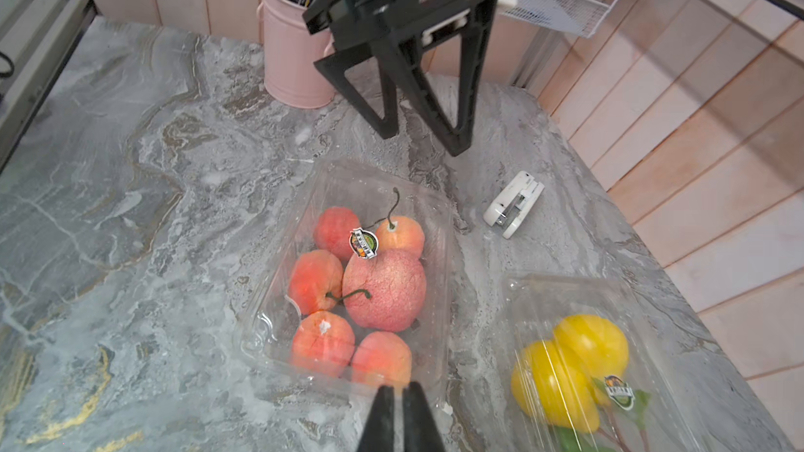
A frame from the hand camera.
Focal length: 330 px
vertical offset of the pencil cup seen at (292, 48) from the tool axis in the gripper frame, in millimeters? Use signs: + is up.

83

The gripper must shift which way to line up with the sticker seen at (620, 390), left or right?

right

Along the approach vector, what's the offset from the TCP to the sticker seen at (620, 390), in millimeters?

95

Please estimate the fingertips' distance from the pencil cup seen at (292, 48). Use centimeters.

37.8

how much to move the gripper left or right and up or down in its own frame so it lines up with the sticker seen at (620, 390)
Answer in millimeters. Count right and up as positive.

[154, -118]

